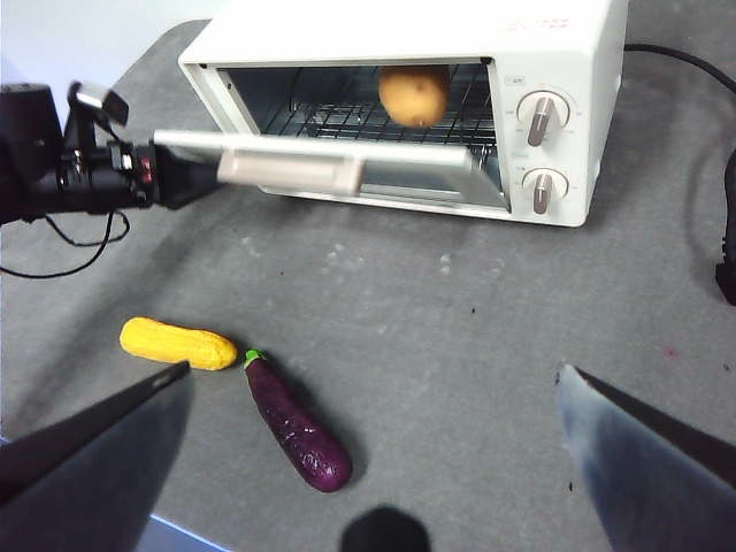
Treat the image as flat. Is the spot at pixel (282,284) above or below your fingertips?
In the image, the spot at pixel (282,284) is above the fingertips.
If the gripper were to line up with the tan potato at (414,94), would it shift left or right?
Relative to the gripper, the tan potato at (414,94) is on the right.
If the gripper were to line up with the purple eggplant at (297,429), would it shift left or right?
Relative to the gripper, the purple eggplant at (297,429) is on the left.
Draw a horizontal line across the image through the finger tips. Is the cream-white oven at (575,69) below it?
No.
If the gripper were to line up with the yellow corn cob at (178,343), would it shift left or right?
Relative to the gripper, the yellow corn cob at (178,343) is on the left.
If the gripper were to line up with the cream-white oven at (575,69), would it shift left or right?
Relative to the gripper, the cream-white oven at (575,69) is on the right.
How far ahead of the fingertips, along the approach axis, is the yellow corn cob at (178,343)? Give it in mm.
Measured along the approach axis, the fingertips are short of the yellow corn cob at (178,343) by 327 mm.
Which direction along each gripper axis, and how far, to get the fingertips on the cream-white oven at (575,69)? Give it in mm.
The hand-frame displacement from the fingertips to the cream-white oven at (575,69) is 131 mm right, 74 mm up and 254 mm forward.
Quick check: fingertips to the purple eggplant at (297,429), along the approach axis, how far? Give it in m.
The remaining forward travel before the fingers are even with the purple eggplant at (297,429) is 0.223 m.
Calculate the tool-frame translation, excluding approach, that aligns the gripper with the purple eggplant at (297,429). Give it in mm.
To line the gripper up with the purple eggplant at (297,429) in its own frame, it should move 63 mm left and 191 mm down.
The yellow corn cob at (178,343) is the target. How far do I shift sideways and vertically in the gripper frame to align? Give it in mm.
To center the yellow corn cob at (178,343) on the tool axis, the gripper moves 190 mm left and 170 mm down.
